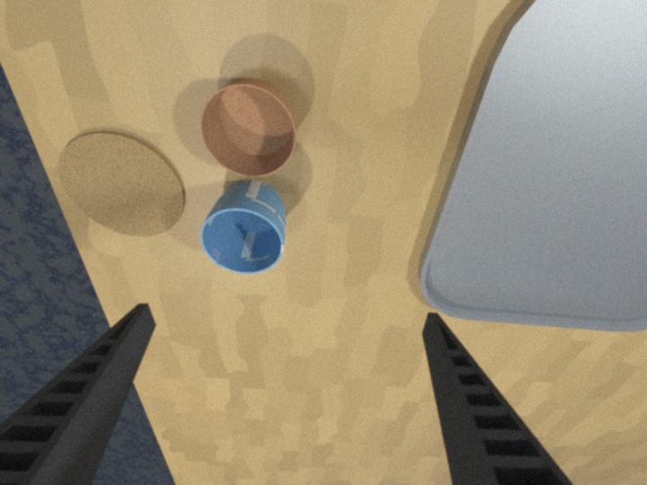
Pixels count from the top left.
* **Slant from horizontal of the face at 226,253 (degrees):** 88°
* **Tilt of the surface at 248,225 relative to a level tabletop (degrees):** 2°
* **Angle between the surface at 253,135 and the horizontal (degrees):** 0°
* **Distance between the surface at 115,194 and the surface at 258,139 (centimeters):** 11.8 cm
